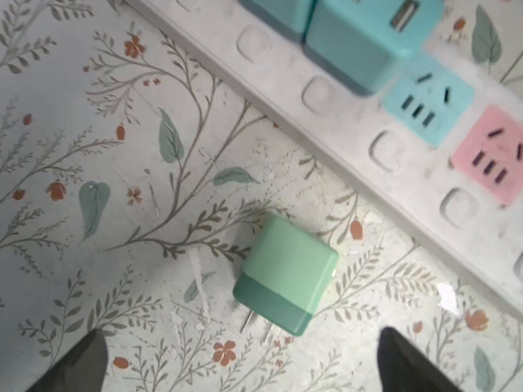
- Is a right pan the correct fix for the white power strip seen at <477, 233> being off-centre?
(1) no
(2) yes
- (2) yes
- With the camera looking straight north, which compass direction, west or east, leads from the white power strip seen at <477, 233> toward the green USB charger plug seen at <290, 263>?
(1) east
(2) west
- (2) west
